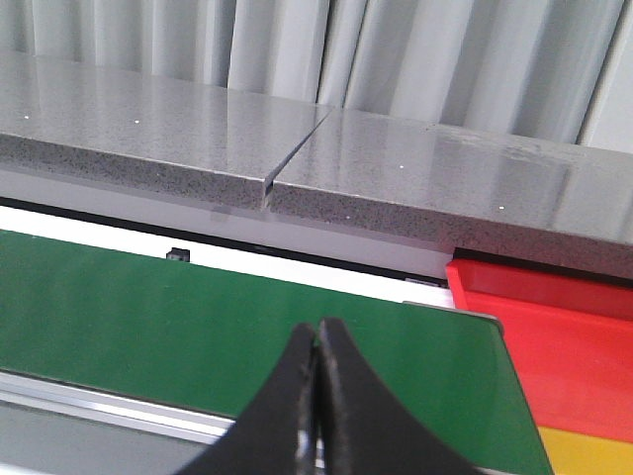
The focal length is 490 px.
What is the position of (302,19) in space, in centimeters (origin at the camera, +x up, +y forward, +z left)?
(45.5, 107.8, 2.5)

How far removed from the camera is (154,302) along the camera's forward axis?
1.117 ft

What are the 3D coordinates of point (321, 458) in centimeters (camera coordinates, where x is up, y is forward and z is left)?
(-4.8, 10.0, -0.2)

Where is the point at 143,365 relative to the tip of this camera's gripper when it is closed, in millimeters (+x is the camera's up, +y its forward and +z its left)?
(-48, 166, 101)

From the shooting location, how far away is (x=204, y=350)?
30.2 cm

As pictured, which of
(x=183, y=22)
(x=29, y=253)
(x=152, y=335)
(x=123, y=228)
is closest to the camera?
(x=152, y=335)

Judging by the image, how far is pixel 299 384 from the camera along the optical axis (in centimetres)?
8.4

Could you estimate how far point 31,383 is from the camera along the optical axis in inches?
10.43

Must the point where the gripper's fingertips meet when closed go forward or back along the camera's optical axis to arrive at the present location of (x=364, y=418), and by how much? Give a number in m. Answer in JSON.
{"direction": "back", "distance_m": 0.043}

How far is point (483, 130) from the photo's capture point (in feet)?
3.682

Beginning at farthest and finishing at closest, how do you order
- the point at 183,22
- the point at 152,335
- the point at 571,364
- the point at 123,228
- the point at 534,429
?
the point at 183,22 → the point at 123,228 → the point at 571,364 → the point at 152,335 → the point at 534,429

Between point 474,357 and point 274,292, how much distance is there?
150 millimetres

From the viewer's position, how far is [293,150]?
68.1cm

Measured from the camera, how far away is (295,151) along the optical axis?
0.686 m

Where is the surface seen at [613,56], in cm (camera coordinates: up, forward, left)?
(35.2, 102.2, -62.5)

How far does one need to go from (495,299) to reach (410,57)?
74.1cm

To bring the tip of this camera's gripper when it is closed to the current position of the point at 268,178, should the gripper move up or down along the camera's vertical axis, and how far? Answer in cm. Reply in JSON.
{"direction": "up", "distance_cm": 8.6}

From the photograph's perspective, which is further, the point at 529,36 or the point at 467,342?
the point at 529,36

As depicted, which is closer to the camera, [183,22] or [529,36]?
[529,36]

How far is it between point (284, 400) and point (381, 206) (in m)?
0.460

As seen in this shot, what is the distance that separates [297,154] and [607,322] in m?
0.418

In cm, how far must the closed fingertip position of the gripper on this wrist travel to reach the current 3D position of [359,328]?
23.5

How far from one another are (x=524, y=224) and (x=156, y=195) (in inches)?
16.31

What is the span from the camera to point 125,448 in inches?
10.77

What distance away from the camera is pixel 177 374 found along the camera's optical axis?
0.280 metres

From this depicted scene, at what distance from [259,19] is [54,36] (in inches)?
19.73

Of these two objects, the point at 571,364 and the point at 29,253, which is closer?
the point at 29,253
